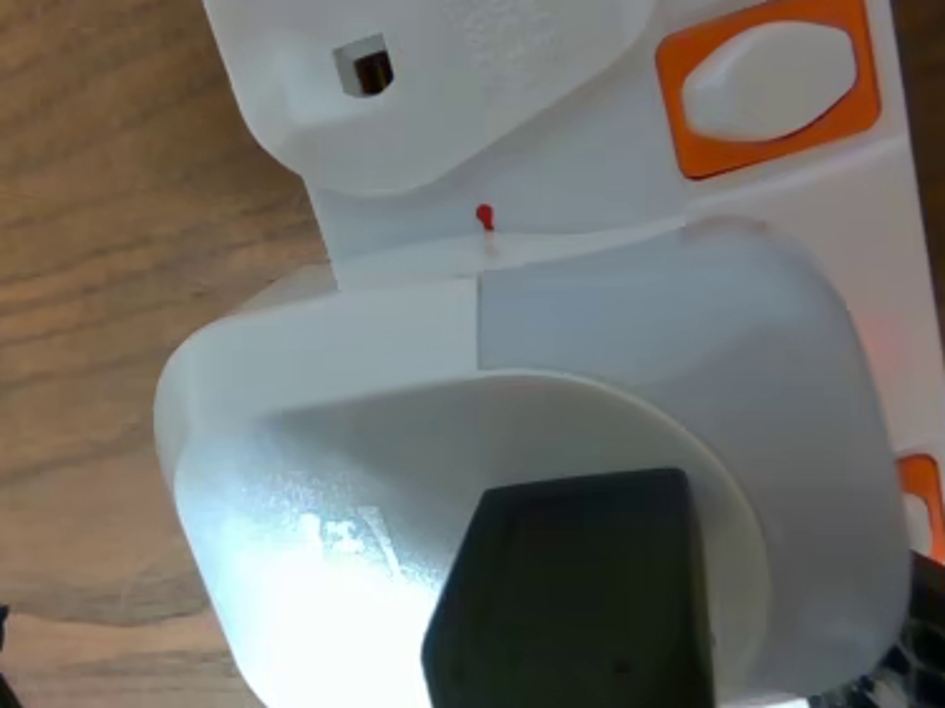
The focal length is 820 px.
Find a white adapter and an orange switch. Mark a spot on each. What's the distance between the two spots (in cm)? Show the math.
White adapter: pixel (560, 59), depth ≈ 8.4 cm
Orange switch: pixel (762, 28), depth ≈ 8.1 cm
Difference across the image ≈ 2.0 cm
Depth difference = 8.4 − 8.1 = 0.3 cm
Straight-line distance = √(difference across the image² + depth difference²) = √(2.0² + 0.3²) = 2.0 cm
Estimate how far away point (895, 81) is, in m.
0.084
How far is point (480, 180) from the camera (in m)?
0.093
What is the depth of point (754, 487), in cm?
6.2
